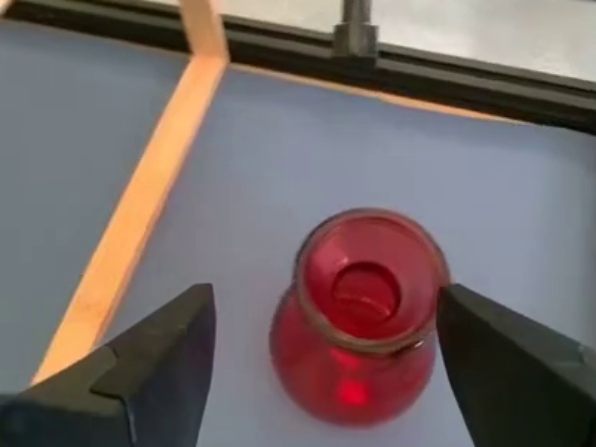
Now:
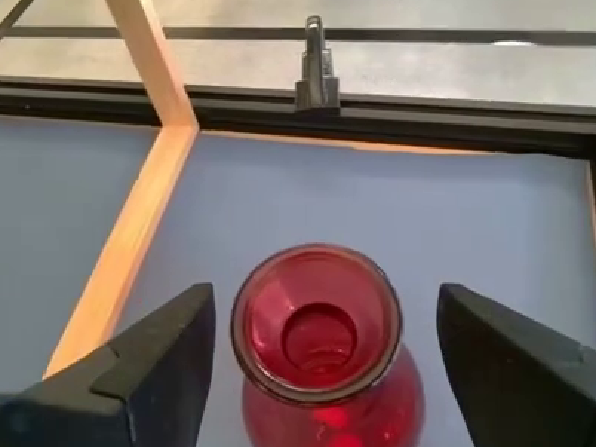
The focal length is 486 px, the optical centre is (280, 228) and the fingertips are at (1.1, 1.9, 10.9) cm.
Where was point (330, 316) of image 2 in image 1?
[379, 276]
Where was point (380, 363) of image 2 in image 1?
[420, 330]
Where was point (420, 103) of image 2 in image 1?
[456, 63]
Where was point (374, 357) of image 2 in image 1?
[417, 322]
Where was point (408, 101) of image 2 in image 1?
[445, 60]
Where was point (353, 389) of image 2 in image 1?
[387, 347]
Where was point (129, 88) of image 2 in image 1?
[160, 10]
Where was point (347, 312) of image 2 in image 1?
[396, 276]
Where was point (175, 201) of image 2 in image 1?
[202, 139]
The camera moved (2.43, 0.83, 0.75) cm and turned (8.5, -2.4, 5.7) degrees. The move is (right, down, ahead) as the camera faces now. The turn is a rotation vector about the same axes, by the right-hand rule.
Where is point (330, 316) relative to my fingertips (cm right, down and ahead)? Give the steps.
Same point in image 1: (379, 276)
Lens distortion: small
Corrected for the turn = (379, 276) rotated by (-8.5, 2.4, -5.7) degrees = (411, 340)
Shift in x = 411 - 330 = 81 px
Pixels from centre = 411 - 280 = 131 px
Depth = (focal length · move right - pixels from centre · move ahead) / shift = (486 · 2.43 - 131 · 0.75) / 81 = (1180.98 - 98.25) / 81 = 1082.73 / 81 = 13.4 cm
Right of the camera = (x - centre x) · depth / focal length = (330 - 280) · 13.4 / 486 = 1.4 cm
Down from the camera = (y - centre y) · depth / focal length = (316 - 228) · 13.4 / 486 = 2.4 cm
From the fingertips = (right, down, depth) - fingertips = (1.4, 2.4, 13.4) - (1.1, 1.9, 10.9) = (0.3, 0.5, 2.5) cm
Is that point where the fingertips would close? no
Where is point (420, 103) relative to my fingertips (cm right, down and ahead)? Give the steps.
Same point in image 1: (456, 63)
Lens distortion: small
Corrected for the turn = (456, 63) rotated by (-8.5, 2.4, -5.7) degrees = (458, 121)
Shift in x = 458 - 420 = 38 px
Pixels from centre = 458 - 280 = 178 px
Depth = (focal length · move right - pixels from centre · move ahead) / shift = (486 · 2.43 - 178 · 0.75) / 38 = (1180.98 - 133.5) / 38 = 1047.48 / 38 = 27.6 cm
Right of the camera = (x - centre x) · depth / focal length = (420 - 280) · 27.6 / 486 = 8.0 cm
Down from the camera = (y - centre y) · depth / focal length = (103 - 228) · 27.6 / 486 = -7.1 cm
From the fingertips = (right, down, depth) - fingertips = (8.0, -7.1, 27.6) - (1.1, 1.9, 10.9) = (6.9, -9.0, 16.7) cm
Is that point where the fingertips would close? no
